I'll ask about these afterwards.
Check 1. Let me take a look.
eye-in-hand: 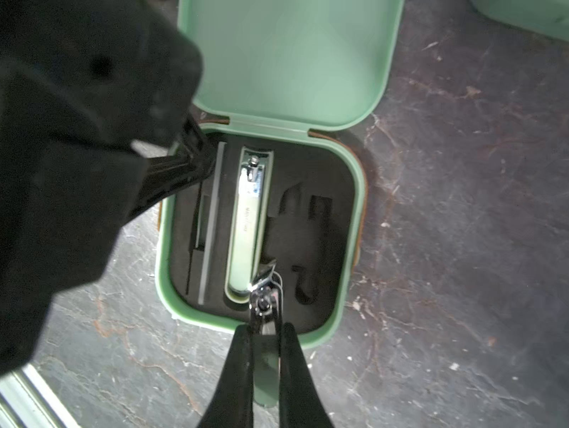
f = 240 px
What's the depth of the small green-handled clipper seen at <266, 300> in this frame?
The camera is 9.9 centimeters from the small green-handled clipper seen at <266, 300>.
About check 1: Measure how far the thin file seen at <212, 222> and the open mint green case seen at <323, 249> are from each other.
They're about 6.7 centimeters apart.
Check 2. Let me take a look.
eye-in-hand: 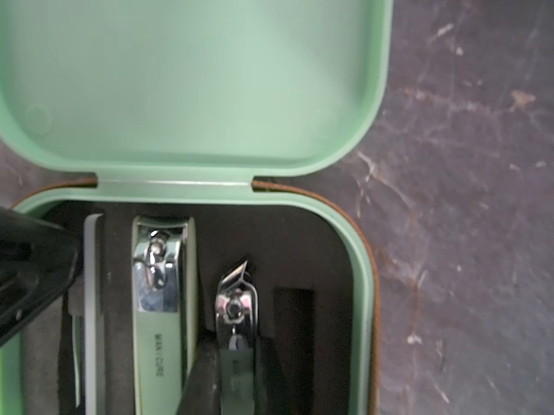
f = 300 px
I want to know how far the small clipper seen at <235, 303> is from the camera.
Approximately 8.7 centimeters.
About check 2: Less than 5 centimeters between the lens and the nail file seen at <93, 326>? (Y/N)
N
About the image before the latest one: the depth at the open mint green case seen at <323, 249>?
Looks like 14.5 centimeters.
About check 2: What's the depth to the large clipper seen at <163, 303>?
8.2 centimeters or so.
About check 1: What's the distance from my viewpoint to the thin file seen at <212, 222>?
Its depth is about 14.1 centimeters.
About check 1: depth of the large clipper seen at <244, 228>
Somewhere near 14.3 centimeters.
